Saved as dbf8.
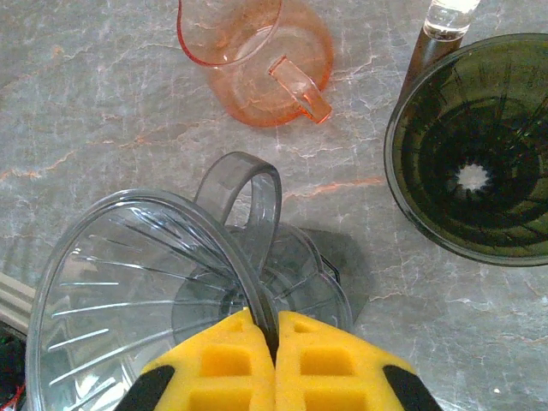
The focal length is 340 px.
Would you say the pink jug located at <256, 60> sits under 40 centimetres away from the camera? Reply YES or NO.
YES
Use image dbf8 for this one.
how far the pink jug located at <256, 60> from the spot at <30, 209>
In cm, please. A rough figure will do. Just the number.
34
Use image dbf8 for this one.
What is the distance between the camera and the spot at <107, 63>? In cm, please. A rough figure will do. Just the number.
36
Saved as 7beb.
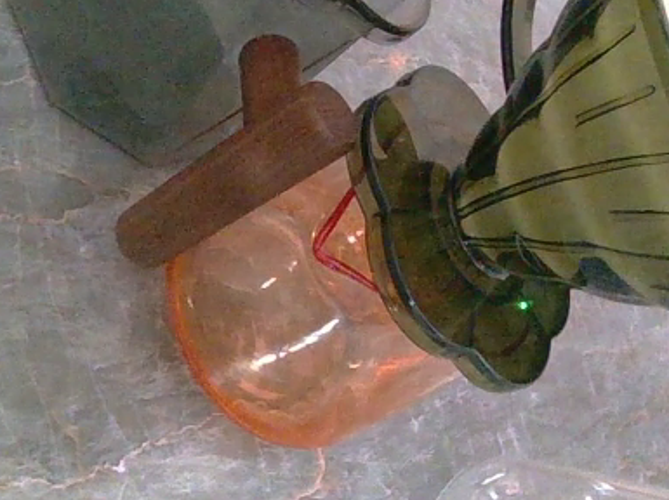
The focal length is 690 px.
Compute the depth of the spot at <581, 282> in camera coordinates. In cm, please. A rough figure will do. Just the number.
16
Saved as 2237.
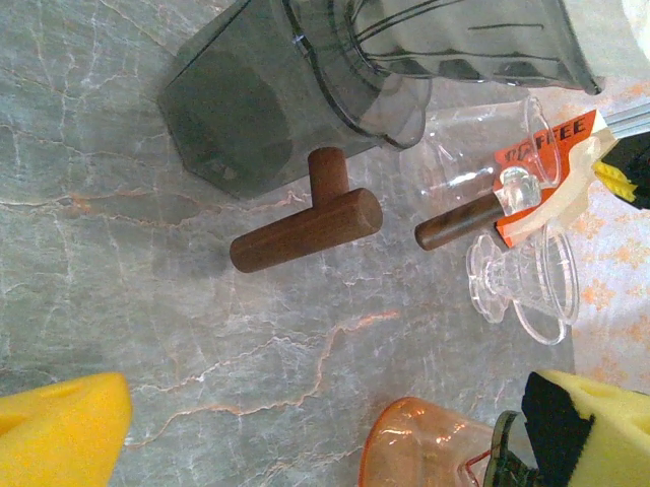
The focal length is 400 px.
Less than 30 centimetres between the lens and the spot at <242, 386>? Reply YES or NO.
YES
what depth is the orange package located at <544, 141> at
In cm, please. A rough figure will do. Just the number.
34
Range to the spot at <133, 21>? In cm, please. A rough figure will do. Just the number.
20
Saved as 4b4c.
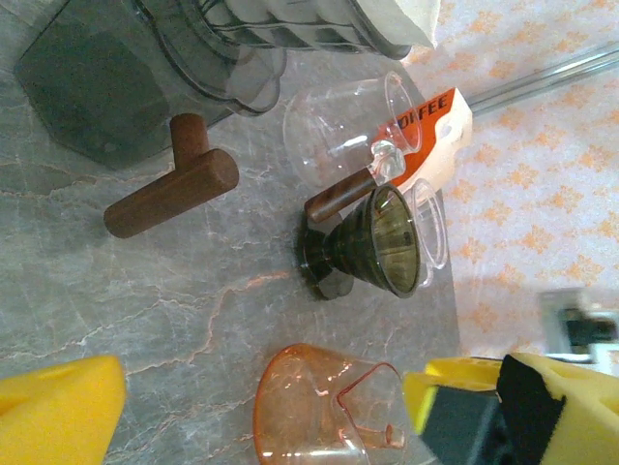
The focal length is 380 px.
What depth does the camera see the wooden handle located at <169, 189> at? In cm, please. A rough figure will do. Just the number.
17
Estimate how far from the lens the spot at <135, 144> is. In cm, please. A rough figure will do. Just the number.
20
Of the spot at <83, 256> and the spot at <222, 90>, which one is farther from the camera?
spot at <83, 256>
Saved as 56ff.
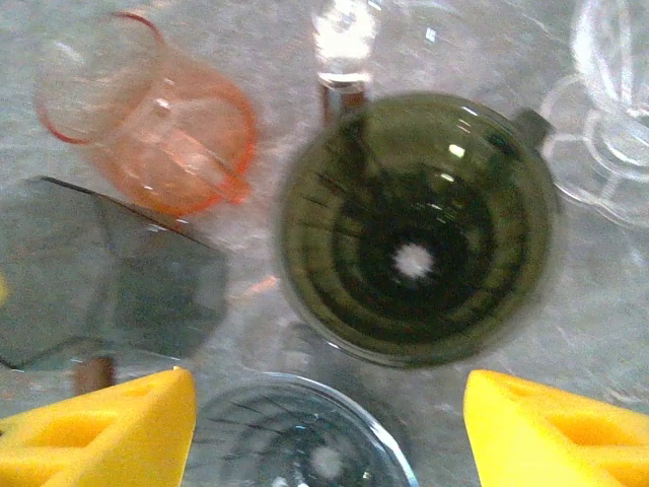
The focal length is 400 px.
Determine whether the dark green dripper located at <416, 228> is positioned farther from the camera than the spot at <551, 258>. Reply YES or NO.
YES
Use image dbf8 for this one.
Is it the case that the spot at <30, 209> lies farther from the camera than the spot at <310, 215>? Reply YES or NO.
YES
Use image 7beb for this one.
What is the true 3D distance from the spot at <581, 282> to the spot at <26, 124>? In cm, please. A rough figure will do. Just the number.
17
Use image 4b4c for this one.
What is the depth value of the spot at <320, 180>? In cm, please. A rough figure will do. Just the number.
41
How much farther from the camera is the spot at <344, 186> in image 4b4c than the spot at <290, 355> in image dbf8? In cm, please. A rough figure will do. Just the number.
25
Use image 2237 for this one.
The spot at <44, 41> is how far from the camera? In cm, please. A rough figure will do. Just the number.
17
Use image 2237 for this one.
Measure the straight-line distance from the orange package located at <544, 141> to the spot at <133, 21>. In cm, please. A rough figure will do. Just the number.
32
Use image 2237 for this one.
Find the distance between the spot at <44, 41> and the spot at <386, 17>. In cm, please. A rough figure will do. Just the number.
14
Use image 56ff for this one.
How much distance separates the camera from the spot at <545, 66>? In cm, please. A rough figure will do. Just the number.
23
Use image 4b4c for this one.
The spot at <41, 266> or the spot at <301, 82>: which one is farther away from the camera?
spot at <301, 82>
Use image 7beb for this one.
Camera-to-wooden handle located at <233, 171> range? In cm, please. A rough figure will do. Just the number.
18
